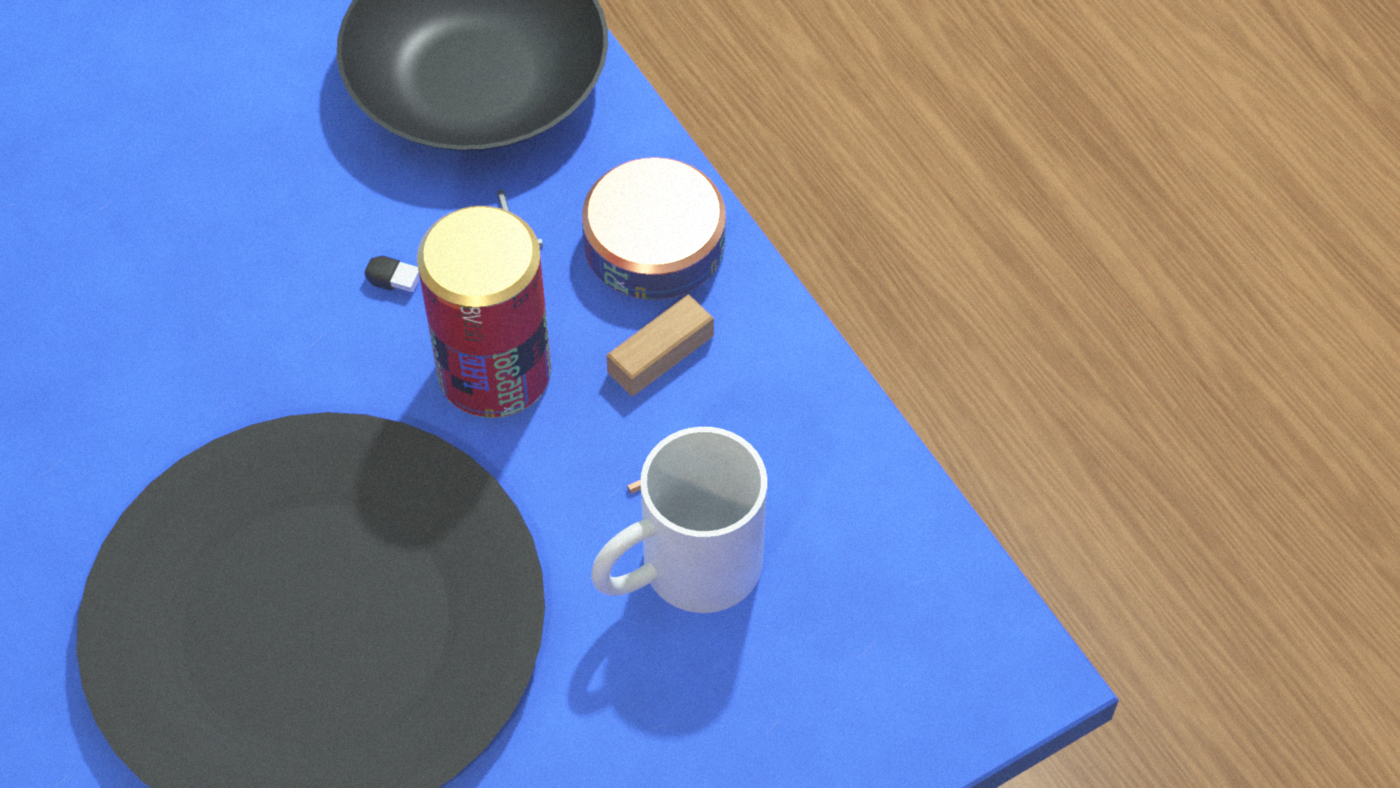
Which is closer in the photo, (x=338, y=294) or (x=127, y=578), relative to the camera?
(x=127, y=578)

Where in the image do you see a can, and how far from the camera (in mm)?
(654, 228), 1334 mm

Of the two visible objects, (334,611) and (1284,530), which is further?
(1284,530)

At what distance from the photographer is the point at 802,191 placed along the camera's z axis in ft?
7.373

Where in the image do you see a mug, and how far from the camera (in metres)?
(695, 499), 1.261 metres

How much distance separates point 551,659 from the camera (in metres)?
1.226

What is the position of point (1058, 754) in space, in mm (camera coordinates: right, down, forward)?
(304, 306, 1934)

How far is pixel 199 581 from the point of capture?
1.246 m

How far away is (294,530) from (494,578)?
11.8 centimetres

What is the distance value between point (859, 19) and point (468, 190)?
1.054m

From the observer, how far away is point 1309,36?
2.353 metres

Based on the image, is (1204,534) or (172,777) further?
(1204,534)

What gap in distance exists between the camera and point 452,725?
119.3cm

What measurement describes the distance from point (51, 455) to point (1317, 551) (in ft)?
3.900

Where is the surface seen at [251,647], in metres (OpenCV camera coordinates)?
(-0.241, 0.136, 1.225)

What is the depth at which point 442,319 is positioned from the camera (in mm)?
1227

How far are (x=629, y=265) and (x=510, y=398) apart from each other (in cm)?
10.7

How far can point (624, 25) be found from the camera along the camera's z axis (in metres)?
2.359

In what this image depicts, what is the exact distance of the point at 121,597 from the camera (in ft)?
4.038
